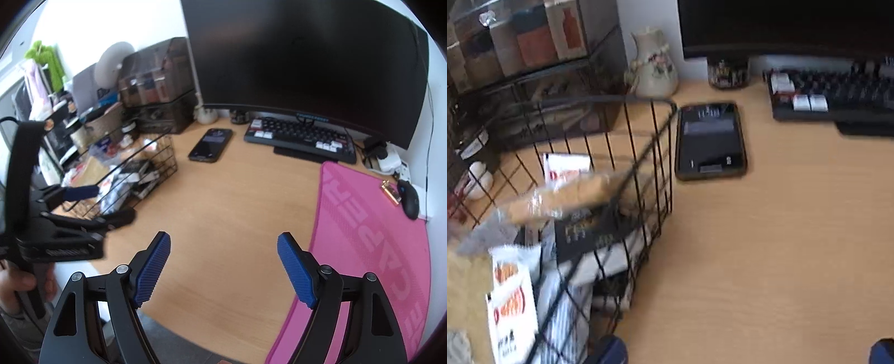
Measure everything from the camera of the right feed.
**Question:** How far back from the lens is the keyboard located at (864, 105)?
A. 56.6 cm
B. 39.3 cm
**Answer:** B. 39.3 cm

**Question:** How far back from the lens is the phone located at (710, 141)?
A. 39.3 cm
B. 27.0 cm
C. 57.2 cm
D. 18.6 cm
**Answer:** A. 39.3 cm

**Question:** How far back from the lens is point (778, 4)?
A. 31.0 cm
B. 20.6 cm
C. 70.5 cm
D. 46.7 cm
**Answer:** A. 31.0 cm

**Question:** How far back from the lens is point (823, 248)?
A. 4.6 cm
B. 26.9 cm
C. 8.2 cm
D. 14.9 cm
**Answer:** B. 26.9 cm

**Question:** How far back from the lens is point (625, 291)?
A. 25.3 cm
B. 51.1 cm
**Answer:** A. 25.3 cm

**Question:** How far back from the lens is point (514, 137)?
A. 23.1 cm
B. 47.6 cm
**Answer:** B. 47.6 cm

